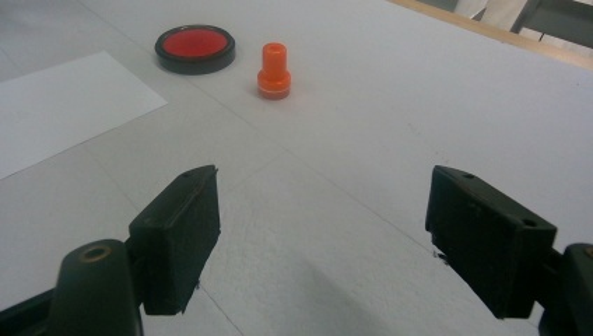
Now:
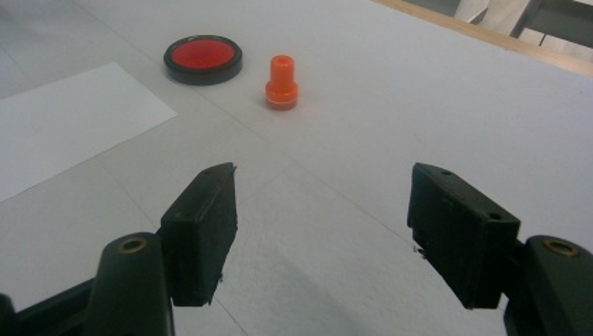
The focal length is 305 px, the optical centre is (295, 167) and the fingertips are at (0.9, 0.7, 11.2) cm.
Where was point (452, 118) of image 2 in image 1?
[448, 108]
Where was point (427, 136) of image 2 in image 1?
[422, 126]
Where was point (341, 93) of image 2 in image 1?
[335, 82]
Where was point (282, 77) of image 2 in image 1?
[274, 65]
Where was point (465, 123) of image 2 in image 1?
[461, 114]
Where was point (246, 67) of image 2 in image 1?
[239, 57]
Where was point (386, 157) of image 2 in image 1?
[380, 147]
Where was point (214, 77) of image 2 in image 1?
[206, 66]
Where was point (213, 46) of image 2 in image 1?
[205, 36]
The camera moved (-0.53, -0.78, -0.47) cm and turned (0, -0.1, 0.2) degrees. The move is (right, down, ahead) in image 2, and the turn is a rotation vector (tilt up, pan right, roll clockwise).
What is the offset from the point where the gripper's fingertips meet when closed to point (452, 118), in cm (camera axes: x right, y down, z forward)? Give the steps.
Match in image 1: (448, 108)
Lens distortion: small
With the camera's turn undone = (448, 108) rotated by (0, 0.1, -0.2) degrees = (448, 107)
Parallax in y = 107 - 118 = -11 px
Pixels from centre = 107 - 167 = -60 px
Depth = (focal length * move down - pixels from centre * move ahead) / parallax = (305 * (-0.78) - (-60) * (-0.47)) / (-11) = (-237.9 - 28.2) / (-11) = -266.1 / (-11) = 24.2 cm
Right of the camera = (x - centre x) * depth / focal length = (452 - 295) * 24.2 / 305 = 12.5 cm
Down from the camera = (y - centre y) * depth / focal length = (118 - 167) * 24.2 / 305 = -3.9 cm
Offset = (right, down, depth) - fingertips = (12.5, -3.9, 24.2) - (0.9, 0.7, 11.2) = (11.6, -4.6, 13.0) cm
Between the fingers? no
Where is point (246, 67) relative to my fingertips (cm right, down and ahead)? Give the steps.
Match in image 1: (239, 57)
Lens distortion: small
With the camera's turn undone = (239, 57) rotated by (0, 0.1, -0.2) degrees = (239, 57)
Parallax in y = 57 - 67 = -10 px
Pixels from centre = 57 - 167 = -110 px
Depth = (focal length * move down - pixels from centre * move ahead) / parallax = (305 * (-0.78) - (-110) * (-0.47)) / (-10) = (-237.9 - 51.7) / (-10) = -289.6 / (-10) = 29.0 cm
Right of the camera = (x - centre x) * depth / focal length = (246 - 295) * 29.0 / 305 = -4.7 cm
Down from the camera = (y - centre y) * depth / focal length = (67 - 167) * 29.0 / 305 = -9.5 cm
Offset = (right, down, depth) - fingertips = (-4.7, -9.5, 29.0) - (0.9, 0.7, 11.2) = (-5.6, -10.2, 17.8) cm
Between the fingers? no
